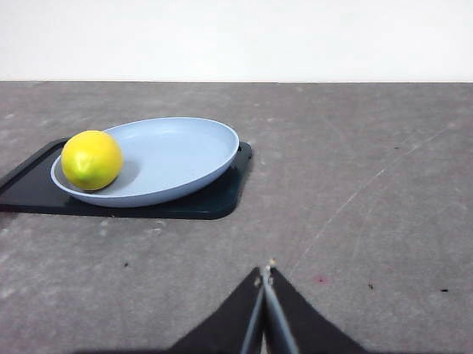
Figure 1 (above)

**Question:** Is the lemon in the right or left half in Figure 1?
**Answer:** left

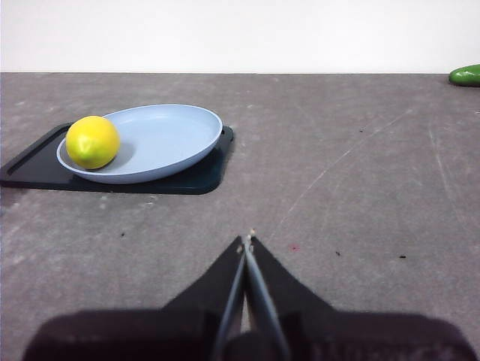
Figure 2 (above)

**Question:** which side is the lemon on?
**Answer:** left

